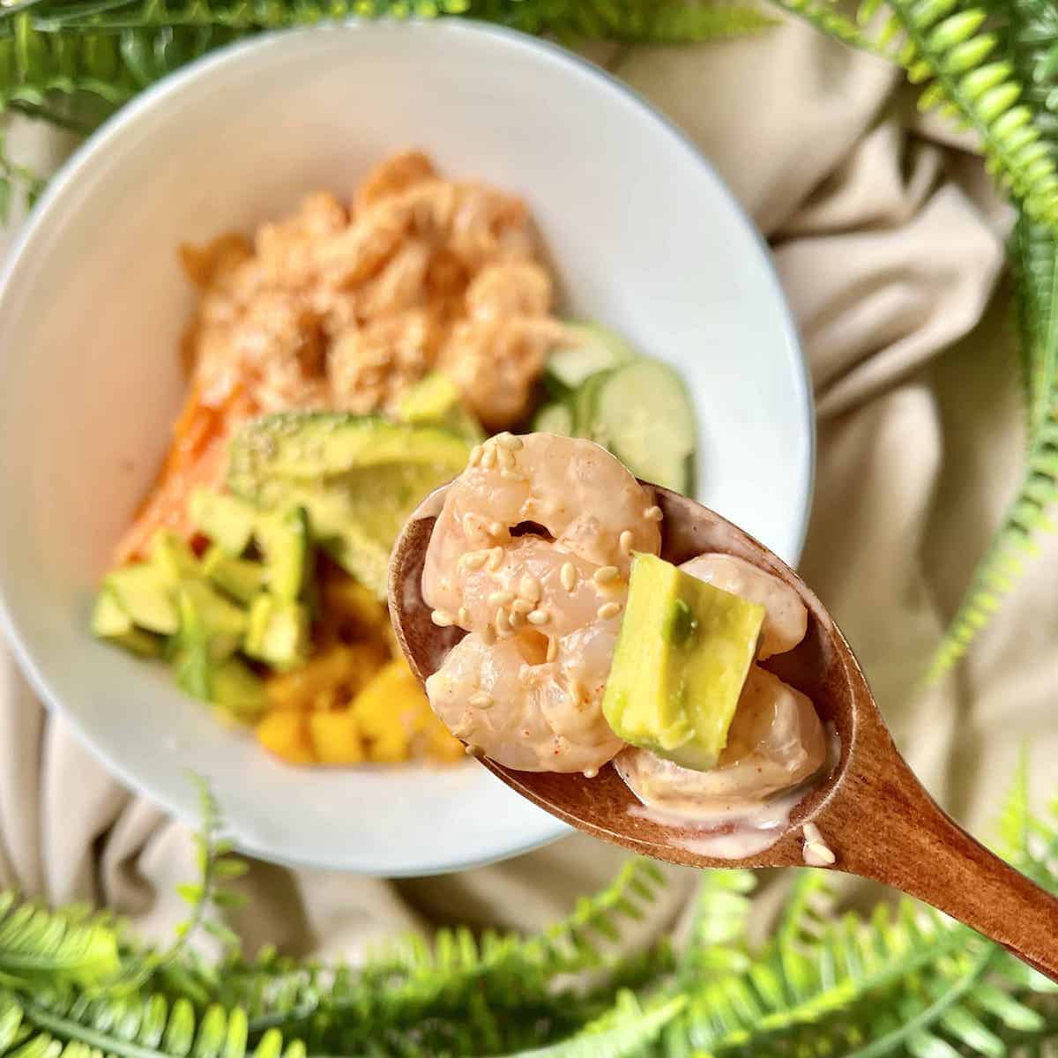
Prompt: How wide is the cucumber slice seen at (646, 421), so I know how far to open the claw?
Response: About 3.3 centimetres

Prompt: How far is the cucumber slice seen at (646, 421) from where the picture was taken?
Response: About 40.9 centimetres

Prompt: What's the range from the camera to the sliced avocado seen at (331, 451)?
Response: About 39.7 centimetres

